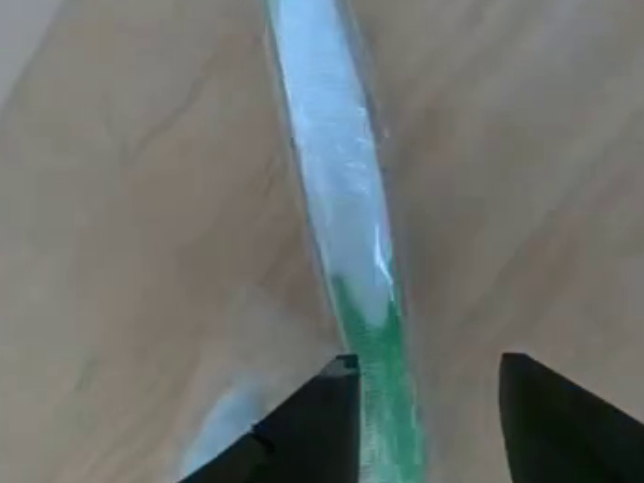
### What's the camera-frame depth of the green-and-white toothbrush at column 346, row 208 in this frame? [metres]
0.116

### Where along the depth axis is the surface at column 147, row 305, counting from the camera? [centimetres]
12.4

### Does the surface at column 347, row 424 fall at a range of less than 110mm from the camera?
Yes.

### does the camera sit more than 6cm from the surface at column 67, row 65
Yes.

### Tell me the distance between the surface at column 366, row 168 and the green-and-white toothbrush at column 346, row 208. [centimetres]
0.9

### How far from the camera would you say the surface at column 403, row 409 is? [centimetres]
12.4

